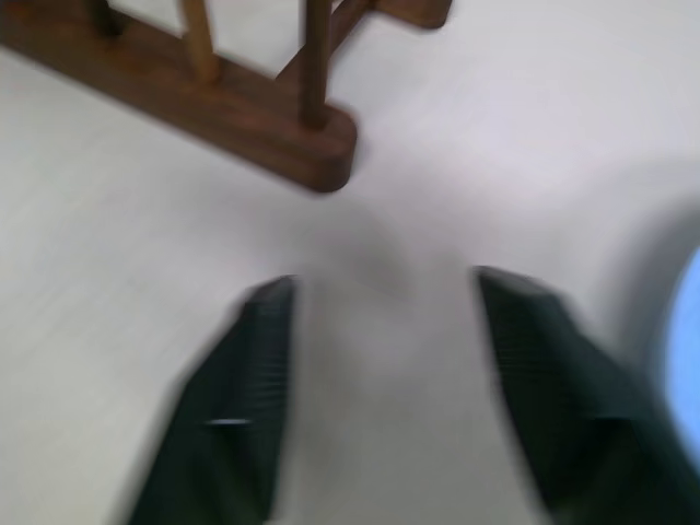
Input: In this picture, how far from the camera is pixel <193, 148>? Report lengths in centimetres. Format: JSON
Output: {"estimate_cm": 15.1}
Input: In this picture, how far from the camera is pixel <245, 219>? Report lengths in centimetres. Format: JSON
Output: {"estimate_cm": 13.8}
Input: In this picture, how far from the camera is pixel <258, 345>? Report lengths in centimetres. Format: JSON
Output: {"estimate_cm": 7.1}
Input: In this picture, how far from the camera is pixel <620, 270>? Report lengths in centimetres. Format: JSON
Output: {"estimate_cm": 13.7}
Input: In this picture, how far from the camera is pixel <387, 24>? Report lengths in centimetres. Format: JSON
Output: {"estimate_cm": 18.7}
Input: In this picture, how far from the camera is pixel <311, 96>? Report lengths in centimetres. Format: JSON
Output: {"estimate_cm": 12.1}
